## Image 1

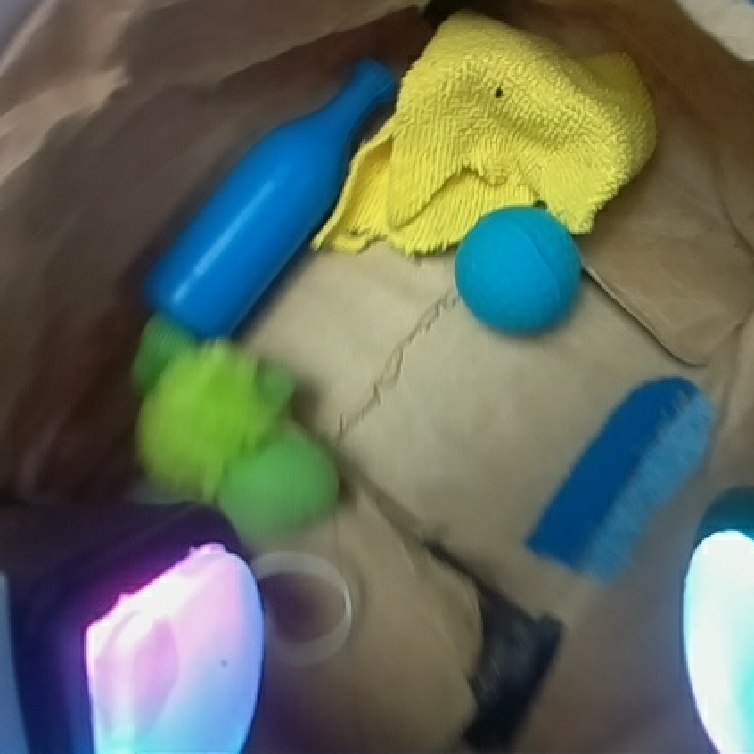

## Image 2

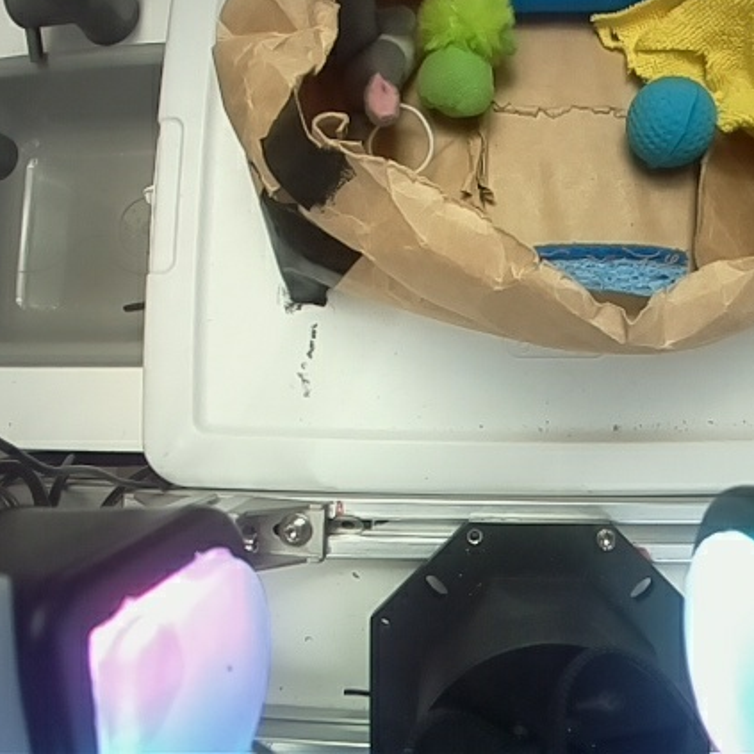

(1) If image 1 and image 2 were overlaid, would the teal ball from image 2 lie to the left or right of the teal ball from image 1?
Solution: Right.
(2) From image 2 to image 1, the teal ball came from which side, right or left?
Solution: Right.
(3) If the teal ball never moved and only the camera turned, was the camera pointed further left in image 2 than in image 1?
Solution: Yes.
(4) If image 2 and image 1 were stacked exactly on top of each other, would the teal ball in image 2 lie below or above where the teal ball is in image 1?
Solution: Above.
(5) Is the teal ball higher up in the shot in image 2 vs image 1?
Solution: Yes.
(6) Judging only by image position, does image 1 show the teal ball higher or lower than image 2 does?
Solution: Lower.
